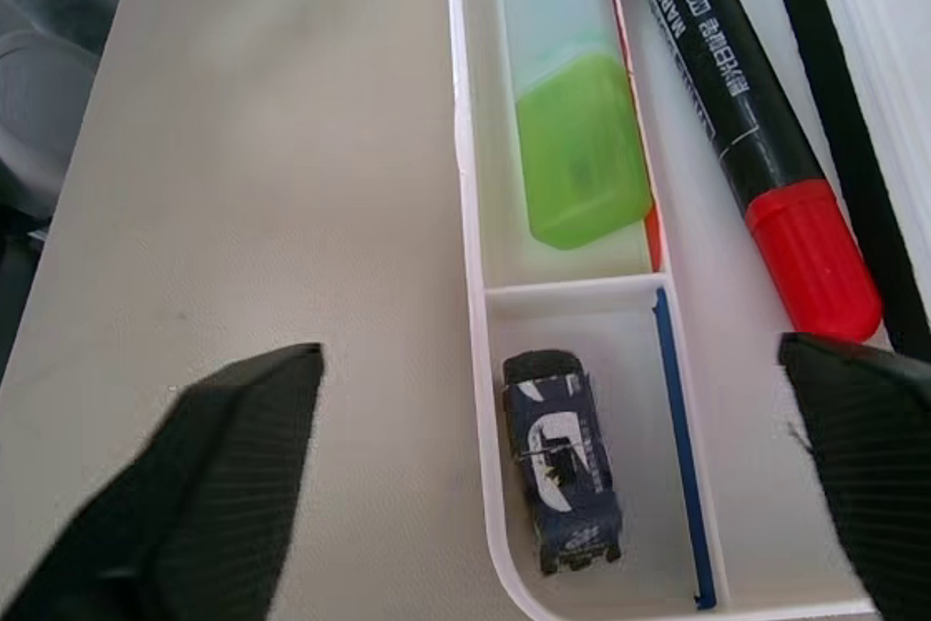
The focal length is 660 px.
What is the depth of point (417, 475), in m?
0.136
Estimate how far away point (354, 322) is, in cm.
14.9
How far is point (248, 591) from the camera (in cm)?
7.0
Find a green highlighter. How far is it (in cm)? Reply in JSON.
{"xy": [578, 123], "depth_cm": 14.7}
